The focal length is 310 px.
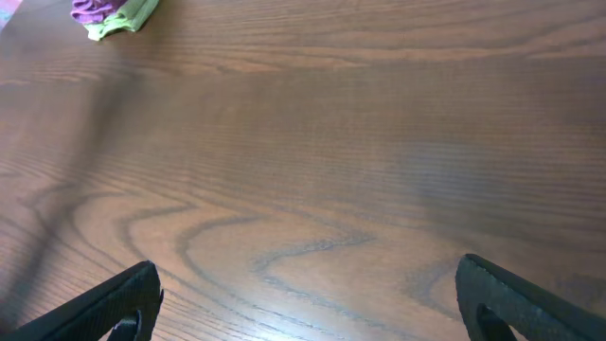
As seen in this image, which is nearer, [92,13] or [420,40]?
[420,40]

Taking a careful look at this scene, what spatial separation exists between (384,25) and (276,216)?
0.795ft

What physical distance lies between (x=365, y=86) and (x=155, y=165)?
27.2 centimetres

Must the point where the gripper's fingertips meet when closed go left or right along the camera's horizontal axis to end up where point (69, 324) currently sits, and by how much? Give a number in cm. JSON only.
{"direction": "left", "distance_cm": 4.9}

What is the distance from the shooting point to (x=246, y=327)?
27.0 cm

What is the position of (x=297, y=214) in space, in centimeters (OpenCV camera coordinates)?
(-0.2, 4.3, 29.3)

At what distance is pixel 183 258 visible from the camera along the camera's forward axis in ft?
1.051

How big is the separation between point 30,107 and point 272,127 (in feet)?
1.718

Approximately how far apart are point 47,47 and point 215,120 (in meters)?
0.532

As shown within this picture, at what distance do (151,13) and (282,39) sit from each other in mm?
300

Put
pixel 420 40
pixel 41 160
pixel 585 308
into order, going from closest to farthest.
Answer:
pixel 585 308 → pixel 420 40 → pixel 41 160

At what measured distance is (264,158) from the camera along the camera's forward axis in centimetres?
33.1

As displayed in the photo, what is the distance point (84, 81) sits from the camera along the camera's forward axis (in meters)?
0.531

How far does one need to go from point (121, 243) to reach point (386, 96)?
0.341m

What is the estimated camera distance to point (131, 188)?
388 millimetres

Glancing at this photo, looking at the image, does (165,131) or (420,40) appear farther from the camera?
(165,131)

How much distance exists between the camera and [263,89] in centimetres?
37.0

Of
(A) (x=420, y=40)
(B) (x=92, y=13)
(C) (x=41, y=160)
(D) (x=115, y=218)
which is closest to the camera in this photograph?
(A) (x=420, y=40)

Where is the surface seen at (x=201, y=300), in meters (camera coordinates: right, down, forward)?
(-0.095, 0.127, 0.295)

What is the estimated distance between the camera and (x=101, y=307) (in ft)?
0.239

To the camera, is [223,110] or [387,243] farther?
[223,110]

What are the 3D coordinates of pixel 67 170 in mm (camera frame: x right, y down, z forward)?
(-344, 3, 451)

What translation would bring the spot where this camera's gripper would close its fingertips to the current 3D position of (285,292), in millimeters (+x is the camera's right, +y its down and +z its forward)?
(-13, 73, 175)

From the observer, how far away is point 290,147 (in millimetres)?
324

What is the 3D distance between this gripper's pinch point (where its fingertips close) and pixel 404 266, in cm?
17.5

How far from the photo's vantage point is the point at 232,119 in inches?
14.54

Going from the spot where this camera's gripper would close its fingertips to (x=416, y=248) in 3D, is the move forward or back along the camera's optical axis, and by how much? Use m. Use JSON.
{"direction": "forward", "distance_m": 0.150}
